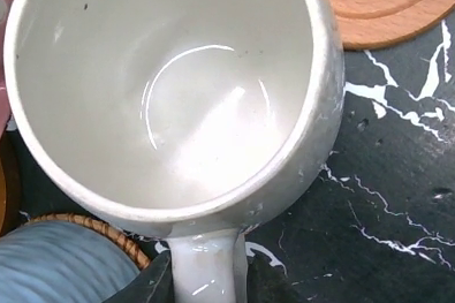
(1) Say how far the tool tip is from the white mug seen at x=174, y=62. (Unit: centimeters)
Solution: 6 cm.
